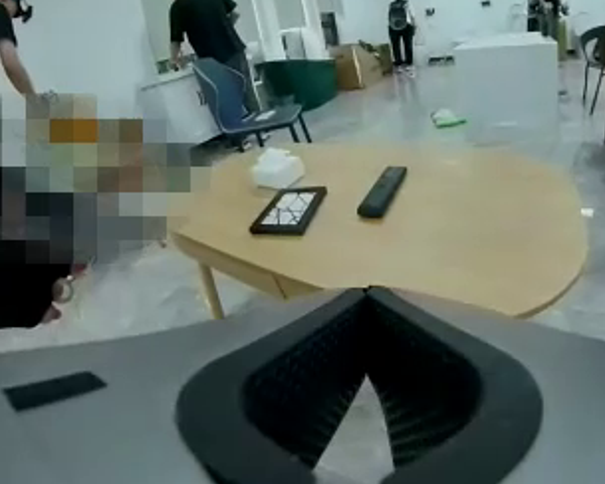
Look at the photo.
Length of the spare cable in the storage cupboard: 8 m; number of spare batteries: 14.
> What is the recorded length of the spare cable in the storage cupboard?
The recorded length of the spare cable is 8 m.
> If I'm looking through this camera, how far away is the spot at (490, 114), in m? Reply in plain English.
1.73m or so.
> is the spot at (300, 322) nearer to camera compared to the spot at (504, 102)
Yes.
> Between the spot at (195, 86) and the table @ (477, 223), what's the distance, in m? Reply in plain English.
2.58m or so.
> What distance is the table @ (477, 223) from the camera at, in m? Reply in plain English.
Roughly 0.43m.
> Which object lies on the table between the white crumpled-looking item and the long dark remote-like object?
A dark-framed rectangular object with a white patterned face lies between them.
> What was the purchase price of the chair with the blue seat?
The price of the chair cannot be determined from the photo.
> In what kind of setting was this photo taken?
An indoor room with a pale floor
